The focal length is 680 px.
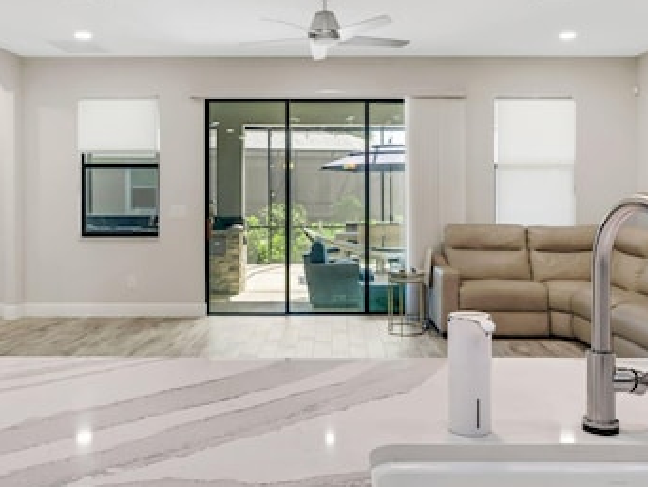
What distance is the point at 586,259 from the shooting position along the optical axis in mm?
6432

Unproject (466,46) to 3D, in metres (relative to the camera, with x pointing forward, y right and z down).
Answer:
(6.20, 1.33, -1.84)

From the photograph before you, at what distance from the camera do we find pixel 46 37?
228 inches

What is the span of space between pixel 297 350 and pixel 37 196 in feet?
10.7

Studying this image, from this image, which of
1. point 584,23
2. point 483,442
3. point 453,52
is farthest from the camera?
point 453,52

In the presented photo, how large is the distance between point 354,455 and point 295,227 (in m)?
5.98

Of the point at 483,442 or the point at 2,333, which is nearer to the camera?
the point at 483,442

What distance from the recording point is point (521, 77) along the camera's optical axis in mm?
6715

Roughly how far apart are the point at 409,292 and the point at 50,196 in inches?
146

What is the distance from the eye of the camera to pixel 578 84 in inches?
265

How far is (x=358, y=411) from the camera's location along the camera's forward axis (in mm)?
1176

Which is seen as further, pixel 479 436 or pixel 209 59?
pixel 209 59

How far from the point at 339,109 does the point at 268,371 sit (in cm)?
573

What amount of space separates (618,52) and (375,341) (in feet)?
12.0

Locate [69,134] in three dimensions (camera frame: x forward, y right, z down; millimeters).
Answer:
(6816, -2571, -1110)

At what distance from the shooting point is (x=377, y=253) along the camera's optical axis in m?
7.06

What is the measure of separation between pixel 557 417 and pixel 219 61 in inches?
242

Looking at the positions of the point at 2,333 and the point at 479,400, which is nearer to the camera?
the point at 479,400

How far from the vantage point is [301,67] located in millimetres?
6700

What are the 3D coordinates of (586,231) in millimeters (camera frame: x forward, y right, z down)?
(6403, 2484, -124)

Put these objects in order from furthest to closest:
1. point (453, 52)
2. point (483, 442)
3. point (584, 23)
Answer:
point (453, 52)
point (584, 23)
point (483, 442)

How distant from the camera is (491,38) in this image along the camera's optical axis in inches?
233

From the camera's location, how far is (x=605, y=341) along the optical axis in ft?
3.48
